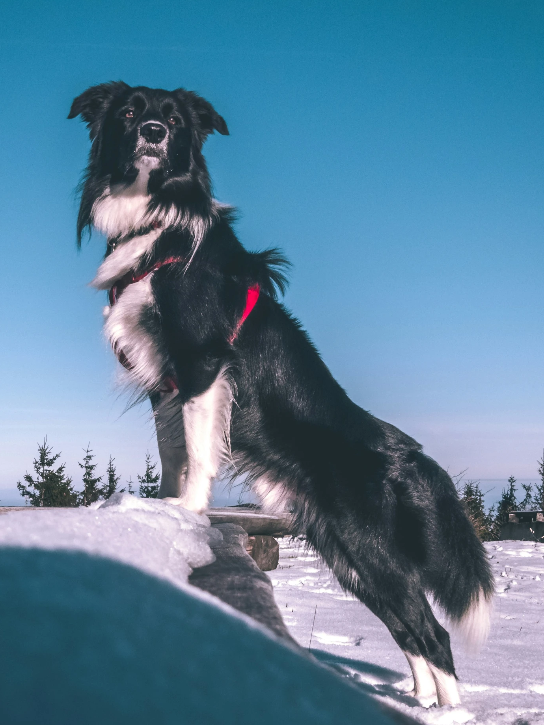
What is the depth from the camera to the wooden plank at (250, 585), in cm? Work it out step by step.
Opposite edges: (189, 578), (298, 644)
Real size across the view ≈ 28.8 cm
Size in pixels = √((298 − 189)² + (644 − 578)²) = 127 px
Focal length ≈ 630 px
Distance = focal length × real size / size in pixels = 630 × 28.8 / 127 = 142.9 cm
